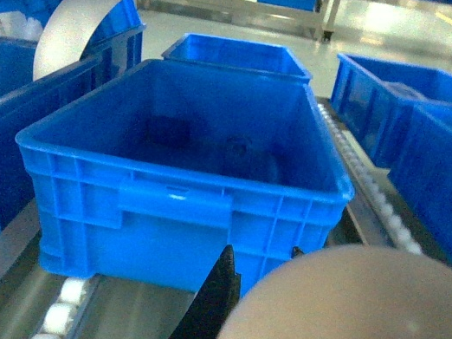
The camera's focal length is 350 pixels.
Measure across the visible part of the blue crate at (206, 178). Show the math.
True span ≈ 30.4 cm
Endpoints: (24, 156), (351, 196)
Apparent span = √((351 - 24)² + (196 - 156)²) = 329 px
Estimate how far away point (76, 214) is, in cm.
35.1
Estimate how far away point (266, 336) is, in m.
0.066
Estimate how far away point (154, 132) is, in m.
0.723
